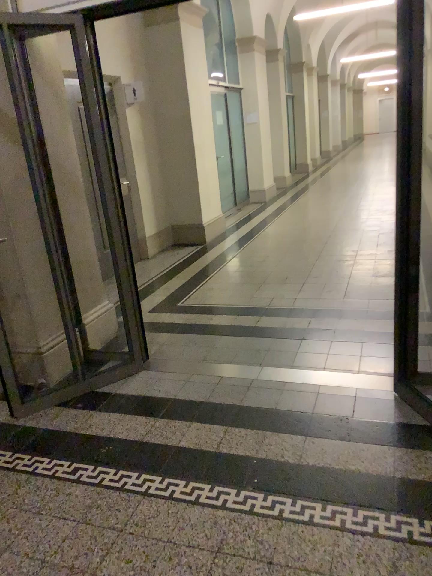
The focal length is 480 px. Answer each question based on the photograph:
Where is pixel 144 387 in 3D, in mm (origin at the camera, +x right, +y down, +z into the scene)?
(-437, 648, 2949)

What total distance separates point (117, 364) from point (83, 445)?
0.84 meters

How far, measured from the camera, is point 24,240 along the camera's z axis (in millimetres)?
2920

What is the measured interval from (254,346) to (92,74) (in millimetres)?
1985

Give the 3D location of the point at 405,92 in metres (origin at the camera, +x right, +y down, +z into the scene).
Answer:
(0.86, -0.86, 2.17)

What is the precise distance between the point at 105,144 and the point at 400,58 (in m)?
1.60

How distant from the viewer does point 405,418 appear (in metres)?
2.37

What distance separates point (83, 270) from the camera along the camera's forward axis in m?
3.50

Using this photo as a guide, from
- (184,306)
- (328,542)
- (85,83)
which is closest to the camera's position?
(328,542)

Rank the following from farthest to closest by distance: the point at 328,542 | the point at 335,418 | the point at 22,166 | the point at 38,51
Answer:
the point at 38,51, the point at 22,166, the point at 335,418, the point at 328,542

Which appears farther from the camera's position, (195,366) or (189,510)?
(195,366)

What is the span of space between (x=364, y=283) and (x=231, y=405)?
2075mm

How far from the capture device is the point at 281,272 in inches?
190

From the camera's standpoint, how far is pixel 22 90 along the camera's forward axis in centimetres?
273

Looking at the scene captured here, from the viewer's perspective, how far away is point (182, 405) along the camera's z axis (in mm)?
2705

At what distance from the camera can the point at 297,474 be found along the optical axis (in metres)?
2.08

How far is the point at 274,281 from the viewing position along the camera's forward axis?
4.60m

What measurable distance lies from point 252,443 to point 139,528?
2.19ft

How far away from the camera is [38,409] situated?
9.06ft

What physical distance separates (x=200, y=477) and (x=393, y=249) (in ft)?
4.64

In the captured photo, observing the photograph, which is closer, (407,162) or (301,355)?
(407,162)

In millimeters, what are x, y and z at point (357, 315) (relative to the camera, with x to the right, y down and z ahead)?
(1076, 251, 3613)

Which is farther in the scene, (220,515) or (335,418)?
(335,418)
